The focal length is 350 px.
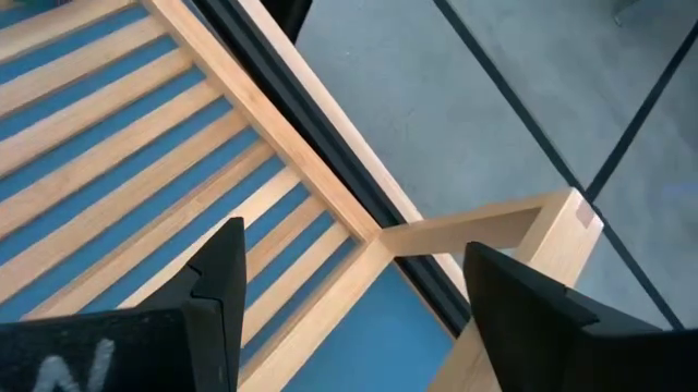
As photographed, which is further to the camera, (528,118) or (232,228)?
(528,118)

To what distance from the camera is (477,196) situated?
54.06 inches

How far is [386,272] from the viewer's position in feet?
0.864

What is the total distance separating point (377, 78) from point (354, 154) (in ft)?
3.723

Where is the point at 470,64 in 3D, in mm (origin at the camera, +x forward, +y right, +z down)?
(1512, 498, -570)

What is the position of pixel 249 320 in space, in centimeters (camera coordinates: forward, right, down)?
(21.6, -6.4, 7.5)

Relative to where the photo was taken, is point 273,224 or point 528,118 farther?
point 528,118

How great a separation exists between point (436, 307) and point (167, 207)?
20.5 cm

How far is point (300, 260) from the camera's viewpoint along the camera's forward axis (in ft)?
0.773

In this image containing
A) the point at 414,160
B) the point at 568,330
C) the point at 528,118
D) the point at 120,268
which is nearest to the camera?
the point at 568,330

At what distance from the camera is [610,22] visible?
2.021 metres

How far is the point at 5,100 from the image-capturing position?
0.616 feet

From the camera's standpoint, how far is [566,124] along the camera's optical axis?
1.673 metres

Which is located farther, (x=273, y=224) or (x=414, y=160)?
(x=414, y=160)

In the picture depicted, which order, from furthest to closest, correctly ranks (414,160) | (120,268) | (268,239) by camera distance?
1. (414,160)
2. (268,239)
3. (120,268)

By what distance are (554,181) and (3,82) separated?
5.708 ft

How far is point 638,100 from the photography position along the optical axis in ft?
6.458

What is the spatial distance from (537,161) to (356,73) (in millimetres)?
883

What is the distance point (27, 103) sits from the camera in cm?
19.2

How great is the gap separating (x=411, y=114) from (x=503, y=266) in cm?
130.2

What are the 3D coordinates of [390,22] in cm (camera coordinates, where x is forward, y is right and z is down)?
(139.3, 14.6, -69.3)

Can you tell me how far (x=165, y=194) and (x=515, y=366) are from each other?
20.5 cm

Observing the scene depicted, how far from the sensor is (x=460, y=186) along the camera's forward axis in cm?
135.2
